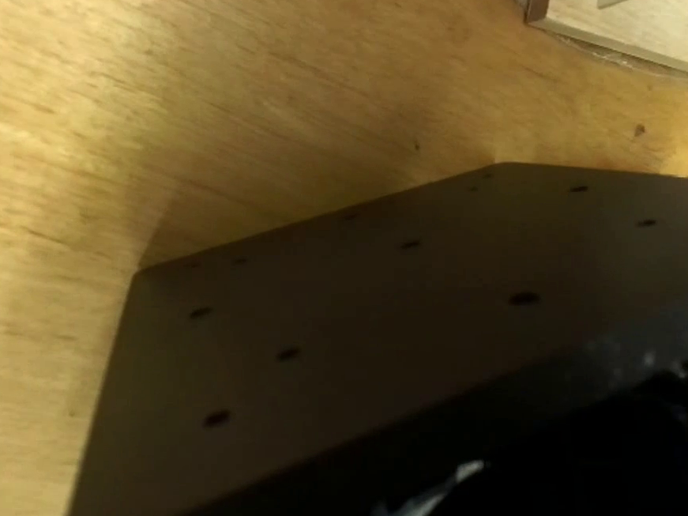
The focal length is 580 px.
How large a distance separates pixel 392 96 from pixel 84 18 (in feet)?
0.305

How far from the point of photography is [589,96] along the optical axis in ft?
0.713

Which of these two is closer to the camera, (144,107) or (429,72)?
(144,107)

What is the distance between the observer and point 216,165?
18.6 centimetres

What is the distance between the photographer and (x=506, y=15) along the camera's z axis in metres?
0.201

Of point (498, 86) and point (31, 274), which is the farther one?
point (498, 86)

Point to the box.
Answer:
(375, 295)

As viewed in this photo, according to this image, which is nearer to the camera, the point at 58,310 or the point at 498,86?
the point at 58,310

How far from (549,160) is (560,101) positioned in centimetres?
2.2

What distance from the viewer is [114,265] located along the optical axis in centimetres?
18.5

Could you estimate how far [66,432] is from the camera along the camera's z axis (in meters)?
0.192

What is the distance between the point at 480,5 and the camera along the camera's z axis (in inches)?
7.80

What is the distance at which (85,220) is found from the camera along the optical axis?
7.10 inches

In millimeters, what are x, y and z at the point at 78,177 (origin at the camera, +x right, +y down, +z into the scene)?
(-76, -23, 177)

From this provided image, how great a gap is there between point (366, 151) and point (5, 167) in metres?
0.105

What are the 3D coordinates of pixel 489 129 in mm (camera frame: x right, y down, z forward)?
(54, -47, 209)

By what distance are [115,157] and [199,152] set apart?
0.023 meters

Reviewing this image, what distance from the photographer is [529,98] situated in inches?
8.29
